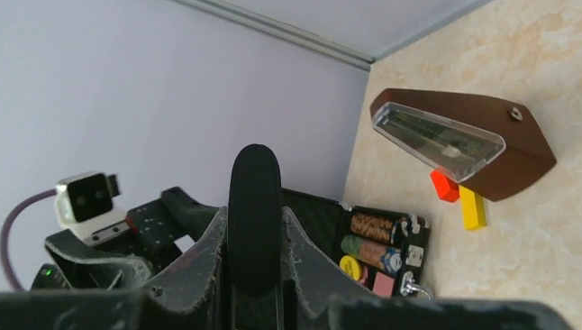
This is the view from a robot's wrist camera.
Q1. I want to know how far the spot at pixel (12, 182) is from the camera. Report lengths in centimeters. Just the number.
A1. 73.2

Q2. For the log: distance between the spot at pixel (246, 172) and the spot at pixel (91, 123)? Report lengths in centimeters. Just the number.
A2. 79.0

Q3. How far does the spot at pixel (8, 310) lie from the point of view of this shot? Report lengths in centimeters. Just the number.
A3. 3.2

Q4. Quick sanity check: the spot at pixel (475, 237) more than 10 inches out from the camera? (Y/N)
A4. Y

